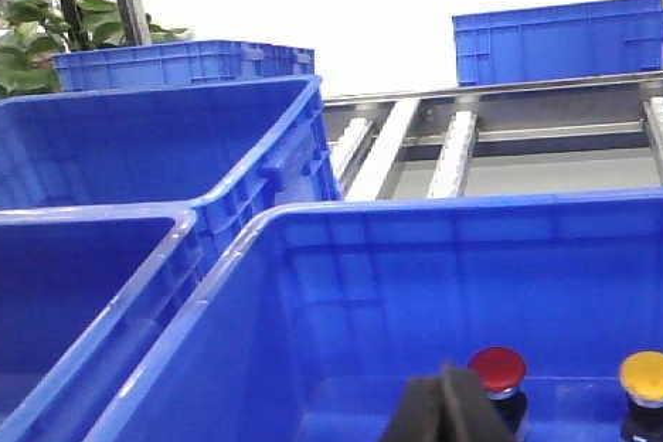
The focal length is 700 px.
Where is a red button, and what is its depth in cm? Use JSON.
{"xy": [500, 367], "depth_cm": 46.1}
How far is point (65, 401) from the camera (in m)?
0.368
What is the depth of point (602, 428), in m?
0.503
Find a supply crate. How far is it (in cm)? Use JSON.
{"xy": [193, 63], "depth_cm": 159.2}
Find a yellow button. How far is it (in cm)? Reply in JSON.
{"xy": [652, 377], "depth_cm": 43.6}
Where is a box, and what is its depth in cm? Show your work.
Pixel: (608, 37)
Opposite edges: (456, 52), (662, 31)
Span in the image = sqrt((662 - 456)^2 + (52 - 31)^2) = 207 px
Real span ≈ 42.0 cm
Depth = focal length * real span / span in the image = 700 * 42.0 / 207 = 142.0 cm
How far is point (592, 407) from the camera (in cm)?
52.0
